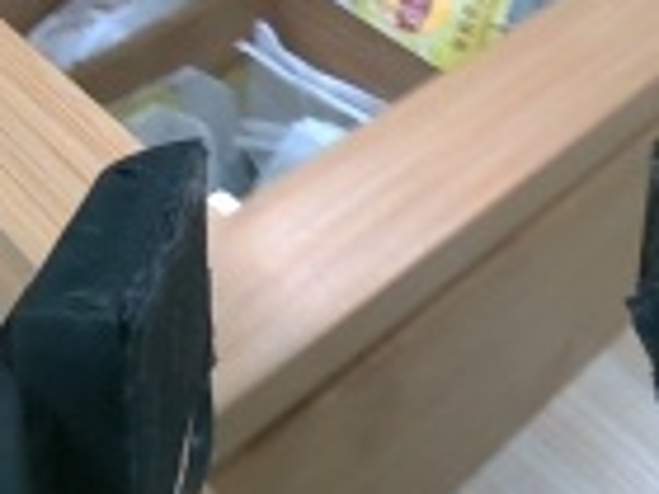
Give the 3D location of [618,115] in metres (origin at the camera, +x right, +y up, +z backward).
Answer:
(0.045, 0.020, -0.156)

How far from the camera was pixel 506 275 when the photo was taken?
0.538 ft

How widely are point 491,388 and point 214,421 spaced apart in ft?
0.336

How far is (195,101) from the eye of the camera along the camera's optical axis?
0.198 metres

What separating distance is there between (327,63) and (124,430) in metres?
0.139

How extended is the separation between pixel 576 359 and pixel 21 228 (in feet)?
0.432

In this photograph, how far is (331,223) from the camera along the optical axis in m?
0.139

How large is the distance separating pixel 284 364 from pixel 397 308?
2.0cm

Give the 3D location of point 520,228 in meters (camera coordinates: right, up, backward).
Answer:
(0.029, 0.003, -0.158)

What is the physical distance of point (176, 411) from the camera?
8.3cm

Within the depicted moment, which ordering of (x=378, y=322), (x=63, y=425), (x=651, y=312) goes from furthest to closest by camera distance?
(x=378, y=322)
(x=651, y=312)
(x=63, y=425)

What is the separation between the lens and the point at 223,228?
5.44 inches

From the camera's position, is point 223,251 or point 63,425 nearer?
point 63,425

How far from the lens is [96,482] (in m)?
0.073

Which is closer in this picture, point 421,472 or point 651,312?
point 651,312

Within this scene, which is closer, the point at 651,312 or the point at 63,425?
the point at 63,425

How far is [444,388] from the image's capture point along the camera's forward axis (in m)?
0.173

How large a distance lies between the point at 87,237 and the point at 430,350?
8.8 centimetres

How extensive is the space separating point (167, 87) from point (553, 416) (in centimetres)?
10.8

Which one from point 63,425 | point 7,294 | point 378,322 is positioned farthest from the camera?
point 7,294

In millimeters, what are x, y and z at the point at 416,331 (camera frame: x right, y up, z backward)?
(13, -12, -151)

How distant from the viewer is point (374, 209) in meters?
0.141

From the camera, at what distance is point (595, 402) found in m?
0.226
